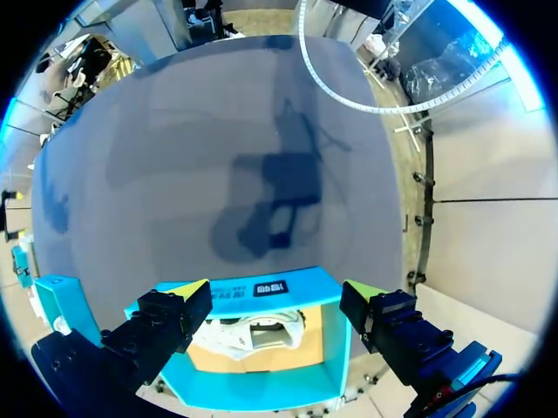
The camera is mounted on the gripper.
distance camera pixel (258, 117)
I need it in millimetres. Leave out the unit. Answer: 354
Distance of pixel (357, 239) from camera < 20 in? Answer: yes
